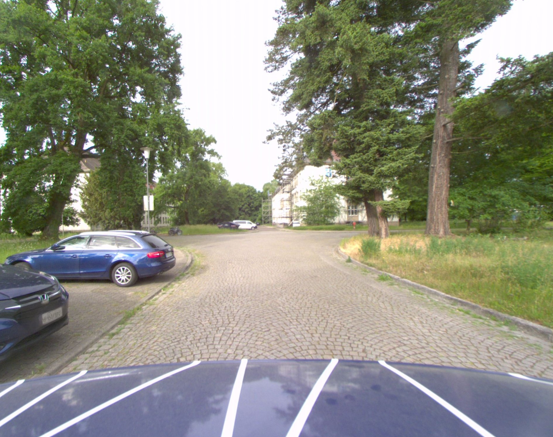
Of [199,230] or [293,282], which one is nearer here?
[293,282]

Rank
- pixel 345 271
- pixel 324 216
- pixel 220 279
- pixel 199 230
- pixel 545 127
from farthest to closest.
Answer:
pixel 324 216
pixel 199 230
pixel 545 127
pixel 345 271
pixel 220 279

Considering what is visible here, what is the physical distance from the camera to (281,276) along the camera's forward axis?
837 cm

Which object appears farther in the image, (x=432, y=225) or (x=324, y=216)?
(x=324, y=216)

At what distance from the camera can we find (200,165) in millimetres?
56767

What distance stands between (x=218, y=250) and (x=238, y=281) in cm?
829

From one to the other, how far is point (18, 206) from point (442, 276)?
2394cm

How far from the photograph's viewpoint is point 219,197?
239 ft

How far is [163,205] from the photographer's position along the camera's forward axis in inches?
2050

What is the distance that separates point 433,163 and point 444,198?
1907 millimetres

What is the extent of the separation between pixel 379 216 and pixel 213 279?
10.7m

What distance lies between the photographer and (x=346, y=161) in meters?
14.5

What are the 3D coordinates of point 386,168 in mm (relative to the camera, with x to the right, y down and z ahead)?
(5134, -2350, 13594)

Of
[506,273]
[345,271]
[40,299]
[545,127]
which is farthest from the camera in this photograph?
[545,127]

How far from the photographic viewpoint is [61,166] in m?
17.5

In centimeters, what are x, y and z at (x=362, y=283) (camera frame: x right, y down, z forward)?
(234, 181, 777)

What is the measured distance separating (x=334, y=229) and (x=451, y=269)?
3229 centimetres

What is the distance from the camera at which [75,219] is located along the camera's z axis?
128 ft

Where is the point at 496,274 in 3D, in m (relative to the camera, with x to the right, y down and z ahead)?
(4.74, 1.23, 6.46)

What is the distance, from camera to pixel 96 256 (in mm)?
6408

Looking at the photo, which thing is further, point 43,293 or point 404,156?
point 404,156

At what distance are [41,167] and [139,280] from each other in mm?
17863

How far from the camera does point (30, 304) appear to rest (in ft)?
9.09
